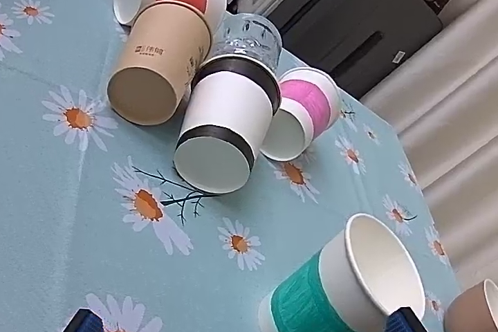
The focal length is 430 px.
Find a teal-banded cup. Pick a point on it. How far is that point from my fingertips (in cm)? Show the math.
Where the fingertips would meet: at (246, 314), depth ≈ 13.1 cm
Teal-banded cup: at (339, 297), depth ≈ 22.3 cm
Ahead = object depth - fingertip depth = 22.3 - 13.1 = 9.2 cm
Right of the fingertips ≈ 5.0 cm
Down from the fingertips ≈ 1.6 cm
Distance = sqrt(ahead^2 + right^2 + down^2) = sqrt(9.2^2 + 5.0^2 + 1.6^2) = 10.6 cm
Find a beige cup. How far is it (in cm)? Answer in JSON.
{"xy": [162, 54], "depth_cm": 27.2}
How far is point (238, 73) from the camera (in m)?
0.311
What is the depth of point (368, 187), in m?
0.522
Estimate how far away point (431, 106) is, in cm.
126.3
